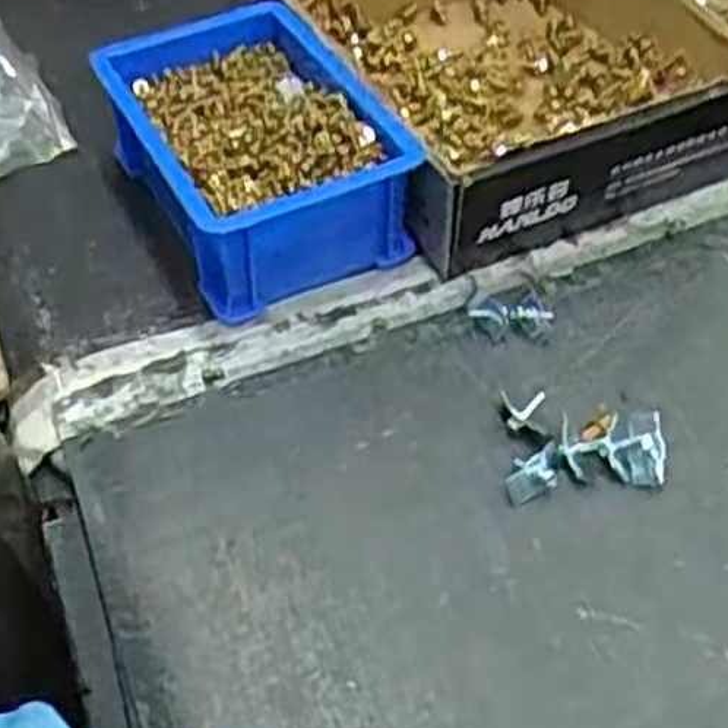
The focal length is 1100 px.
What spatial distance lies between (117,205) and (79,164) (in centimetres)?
3.9

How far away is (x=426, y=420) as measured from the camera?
411mm

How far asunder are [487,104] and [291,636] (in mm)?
299

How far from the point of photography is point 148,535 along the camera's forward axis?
1.221ft

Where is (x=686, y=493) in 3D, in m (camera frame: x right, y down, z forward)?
(0.112, 0.045, 0.388)

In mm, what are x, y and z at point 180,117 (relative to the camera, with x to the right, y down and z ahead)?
(-80, -108, 474)

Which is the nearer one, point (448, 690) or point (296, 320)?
point (448, 690)

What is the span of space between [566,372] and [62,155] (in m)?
0.250

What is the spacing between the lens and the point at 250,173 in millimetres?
455

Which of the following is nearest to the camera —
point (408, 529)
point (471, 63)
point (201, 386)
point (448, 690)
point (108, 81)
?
point (448, 690)

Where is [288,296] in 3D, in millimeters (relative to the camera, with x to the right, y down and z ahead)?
(-31, -28, 450)

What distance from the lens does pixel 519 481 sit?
0.383 m

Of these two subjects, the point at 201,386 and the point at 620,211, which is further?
the point at 620,211

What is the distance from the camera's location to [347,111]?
45.8 cm

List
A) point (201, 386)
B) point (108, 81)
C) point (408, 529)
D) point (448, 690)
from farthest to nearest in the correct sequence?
point (108, 81) > point (201, 386) > point (408, 529) > point (448, 690)

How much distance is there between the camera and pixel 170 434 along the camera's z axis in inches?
15.75

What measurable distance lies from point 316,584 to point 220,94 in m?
0.235

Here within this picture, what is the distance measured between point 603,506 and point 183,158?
21.2cm

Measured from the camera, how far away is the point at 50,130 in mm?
502

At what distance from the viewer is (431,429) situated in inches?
16.04

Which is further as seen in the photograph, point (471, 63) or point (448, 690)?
point (471, 63)

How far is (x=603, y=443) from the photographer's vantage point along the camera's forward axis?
1.289 ft

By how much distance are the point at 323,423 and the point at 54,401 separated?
0.101 m
